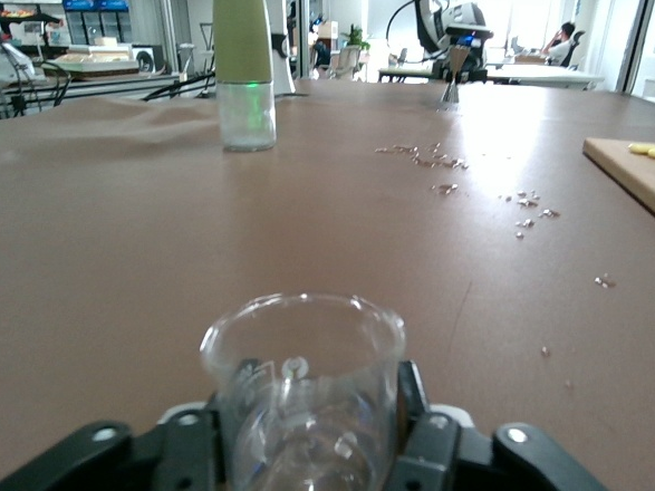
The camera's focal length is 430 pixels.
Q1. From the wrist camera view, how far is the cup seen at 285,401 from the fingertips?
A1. 5 centimetres

